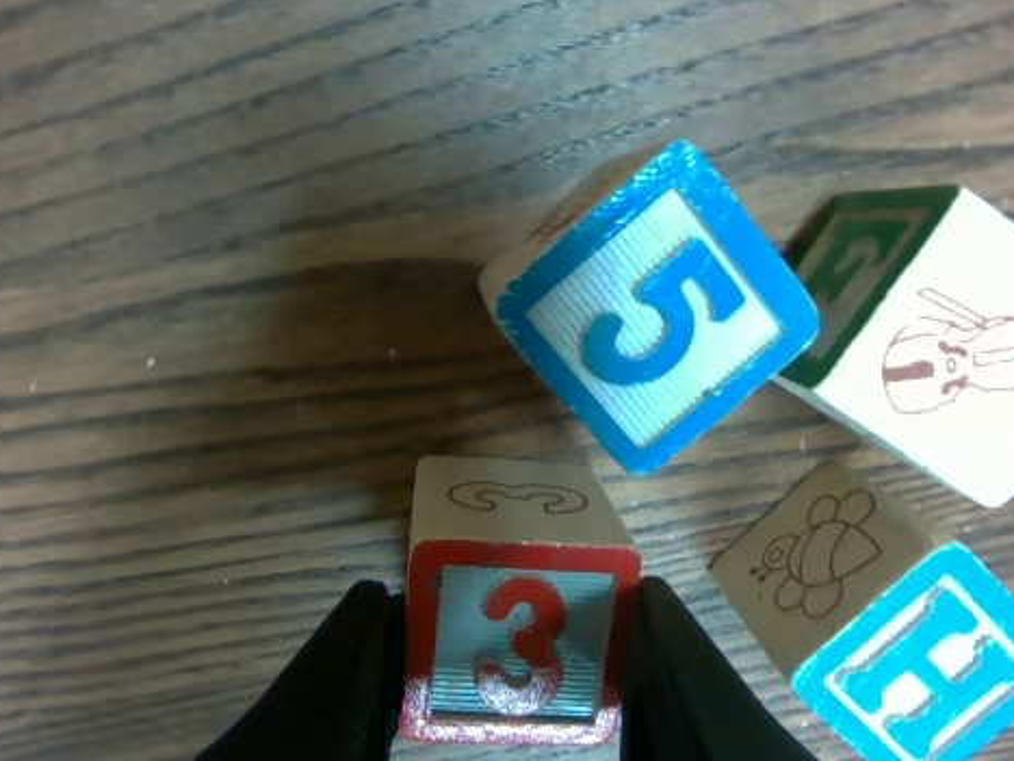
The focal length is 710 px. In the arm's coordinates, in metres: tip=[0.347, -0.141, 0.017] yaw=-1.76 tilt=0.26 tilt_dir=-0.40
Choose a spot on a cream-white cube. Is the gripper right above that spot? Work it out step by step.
Cream-white cube: pixel (976, 341)
Where the gripper would land: (482, 621)
Gap right in the image ~ 0.060 m
Gap up in the image ~ 0.040 m
Image right, in the arm's axes = (cos(yaw), sin(yaw)) = (cos(-1.76), sin(-1.76)) = (-0.188, -0.982)
Image up, in the arm's axes = (-sin(yaw), cos(yaw)) = (0.982, -0.188)
Move = gap right * image right + gap up * image up = 0.060 * (-0.188, -0.982) + 0.040 * (0.982, -0.188) = (0.028, -0.066) m
Goal = tip + move = (0.347, -0.141) + (0.028, -0.066) = (0.375, -0.207) m
Length of the move = sqrt(0.028**2 + (-0.066)**2) = 0.072 m
Lined up (within 0.02 m)? 0.072 >= 0.02, so no
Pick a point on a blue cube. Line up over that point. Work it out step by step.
Blue cube: pixel (648, 302)
Where the gripper would land: (482, 621)
Gap right in the image ~ 0.018 m
Gap up in the image ~ 0.044 m
Image right, in the arm's axes = (cos(yaw), sin(yaw)) = (cos(-1.76), sin(-1.76)) = (-0.188, -0.982)
Image up, in the arm's axes = (-sin(yaw), cos(yaw)) = (0.982, -0.188)
Move = gap right * image right + gap up * image up = 0.018 * (-0.188, -0.982) + 0.044 * (0.982, -0.188) = (0.040, -0.026) m
Goal = tip + move = (0.347, -0.141) + (0.040, -0.026) = (0.387, -0.167) m
Length of the move = sqrt(0.040**2 + (-0.026)**2) = 0.048 m
Lined up before moving (within 0.02 m)? 0.048 >= 0.02, so no
